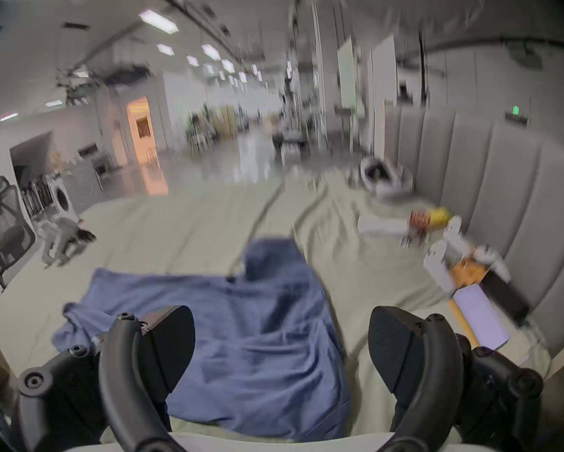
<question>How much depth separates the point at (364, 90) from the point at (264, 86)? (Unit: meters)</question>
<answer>How much farther the point at (264, 86) is than the point at (364, 90) from the camera: 2.87 meters.</answer>
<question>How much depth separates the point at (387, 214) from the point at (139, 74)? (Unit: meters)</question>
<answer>How much farther the point at (139, 74) is than the point at (387, 214) from the camera: 3.74 meters.</answer>
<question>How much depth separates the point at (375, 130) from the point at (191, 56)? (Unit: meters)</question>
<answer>How much farther the point at (191, 56) is than the point at (375, 130) from the camera: 2.24 meters.</answer>
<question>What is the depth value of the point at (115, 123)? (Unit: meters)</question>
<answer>The estimated depth of the point at (115, 123) from the camera is 5.00 meters.</answer>
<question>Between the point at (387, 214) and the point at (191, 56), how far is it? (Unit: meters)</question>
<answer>A string stretched from the point at (191, 56) to the point at (387, 214) would measure 8.35 meters.</answer>
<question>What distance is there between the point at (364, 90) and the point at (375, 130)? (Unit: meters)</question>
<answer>As the crow flies, the point at (364, 90) to the point at (375, 130) is 0.97 meters.</answer>
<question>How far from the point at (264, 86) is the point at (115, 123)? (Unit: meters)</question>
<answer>The distance of the point at (115, 123) from the point at (264, 86) is about 5.62 meters.</answer>
